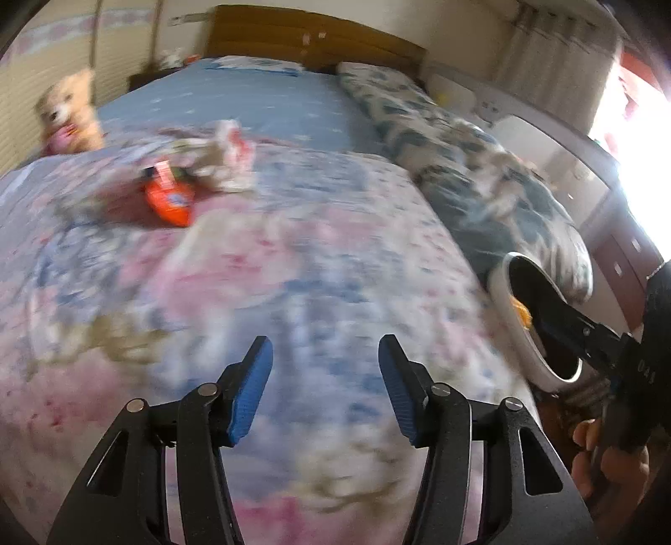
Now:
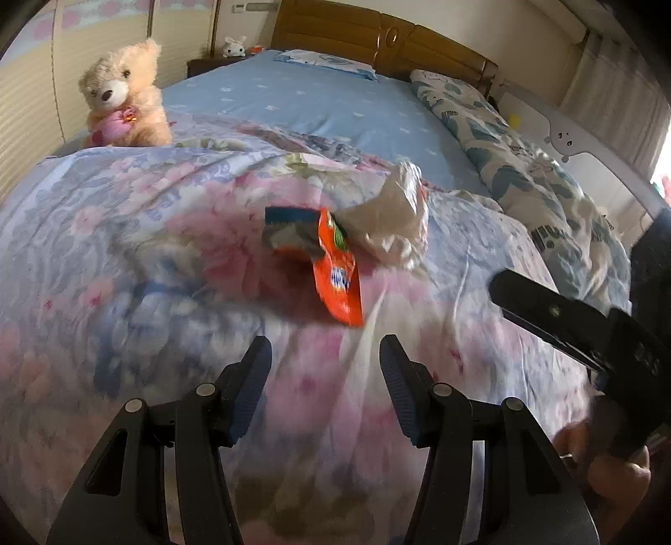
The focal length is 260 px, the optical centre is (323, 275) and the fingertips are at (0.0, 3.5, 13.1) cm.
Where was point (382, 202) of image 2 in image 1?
[207, 149]
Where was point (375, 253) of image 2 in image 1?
[207, 185]
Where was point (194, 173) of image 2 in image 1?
[110, 163]
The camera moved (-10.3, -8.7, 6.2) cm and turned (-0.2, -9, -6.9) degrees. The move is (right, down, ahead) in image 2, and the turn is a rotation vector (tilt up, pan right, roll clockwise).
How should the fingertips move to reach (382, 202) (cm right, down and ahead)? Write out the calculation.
Same point in image 1: (207, 149)
Lens distortion: too large to triangulate
Estimated depth ≈ 16.8 cm
Right of the camera ≈ 4.0 cm
Down from the camera ≈ -5.0 cm
From the fingertips = (right, down, depth) − fingertips = (4.0, -5.0, 16.8) − (0.0, 3.5, 13.1) = (4.0, -8.5, 3.7) cm
Is that point where the fingertips would close? no
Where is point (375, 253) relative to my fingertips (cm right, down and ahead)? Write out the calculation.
Same point in image 1: (207, 185)
Lens distortion: too large to triangulate
Estimated depth ≈ 17.7 cm
Right of the camera = (x − centre x) × depth / focal length = (375 − 323) × 17.7 / 260 = 3.5 cm
Down from the camera = (y − centre y) × depth / focal length = (253 − 275) × 17.7 / 260 = -1.5 cm
From the fingertips = (right, down, depth) − fingertips = (3.5, -1.5, 17.7) − (0.0, 3.5, 13.1) = (3.5, -5.0, 4.6) cm
Is that point where the fingertips would close? no
